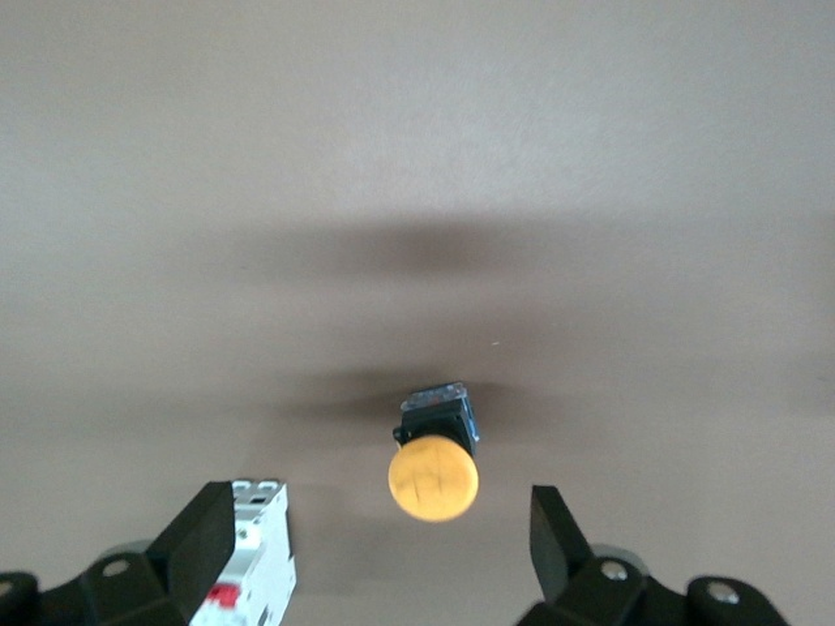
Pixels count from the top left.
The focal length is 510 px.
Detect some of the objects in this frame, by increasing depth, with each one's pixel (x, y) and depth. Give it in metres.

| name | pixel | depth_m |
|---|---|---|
| yellow push button | [432, 477] | 0.217 |
| white circuit breaker | [257, 583] | 0.267 |

